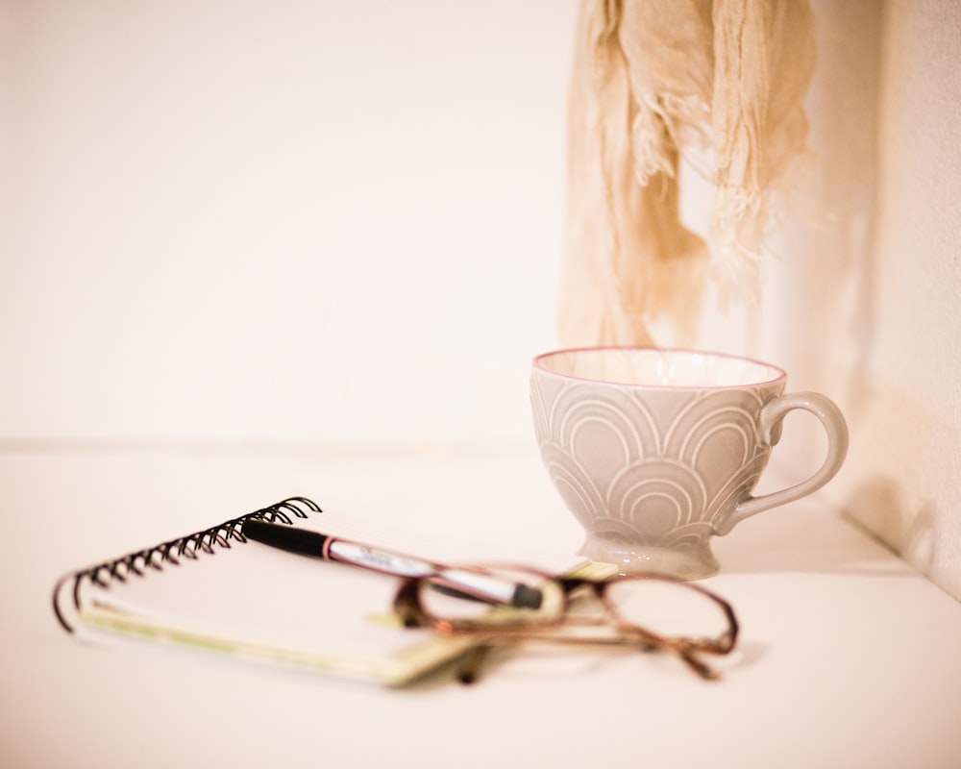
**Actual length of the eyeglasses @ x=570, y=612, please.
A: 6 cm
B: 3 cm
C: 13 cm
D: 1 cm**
C: 13 cm

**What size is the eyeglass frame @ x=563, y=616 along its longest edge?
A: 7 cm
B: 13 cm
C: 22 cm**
B: 13 cm

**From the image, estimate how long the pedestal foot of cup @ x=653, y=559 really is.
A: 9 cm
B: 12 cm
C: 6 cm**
C: 6 cm

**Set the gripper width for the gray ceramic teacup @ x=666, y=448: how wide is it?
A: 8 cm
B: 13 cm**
B: 13 cm

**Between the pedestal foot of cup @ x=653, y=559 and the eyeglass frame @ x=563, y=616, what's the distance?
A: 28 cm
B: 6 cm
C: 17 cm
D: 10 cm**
D: 10 cm

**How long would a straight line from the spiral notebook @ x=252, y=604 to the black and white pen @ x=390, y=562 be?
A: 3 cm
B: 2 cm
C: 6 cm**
C: 6 cm

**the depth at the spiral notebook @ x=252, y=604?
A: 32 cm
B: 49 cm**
B: 49 cm

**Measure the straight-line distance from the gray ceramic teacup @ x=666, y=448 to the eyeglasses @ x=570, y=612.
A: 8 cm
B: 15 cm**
A: 8 cm

